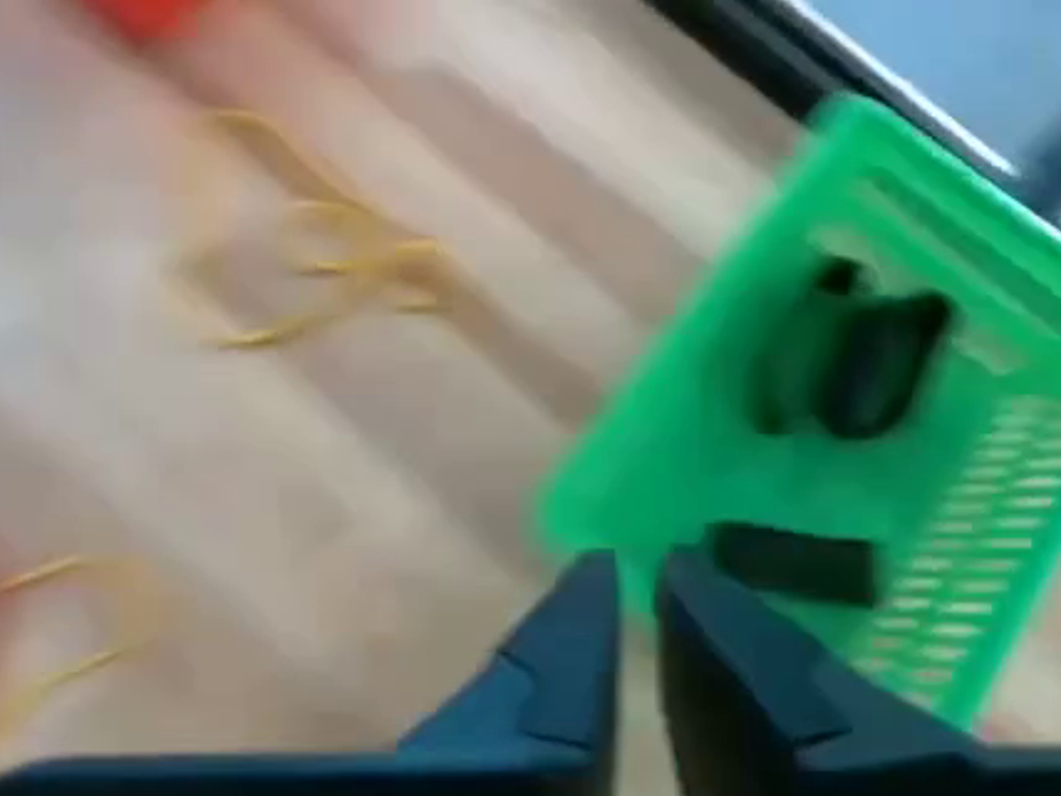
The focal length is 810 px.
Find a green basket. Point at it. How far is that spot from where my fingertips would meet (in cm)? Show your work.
Where the fingertips would meet: pixel (650, 581), depth ≈ 10.9 cm
Green basket: pixel (928, 420), depth ≈ 25.9 cm
Forward = object depth − fingertip depth = 25.9 − 10.9 = 15.0 cm
Right of the fingertips ≈ 10.4 cm
Down from the fingertips ≈ -2.6 cm
Straight-line distance = √(forward² + right² + down²) = √(15.0² + 10.4² + (-2.6)²) = 18.4 cm
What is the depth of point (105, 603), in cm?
22.3
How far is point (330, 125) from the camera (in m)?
0.264
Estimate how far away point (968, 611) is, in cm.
21.1
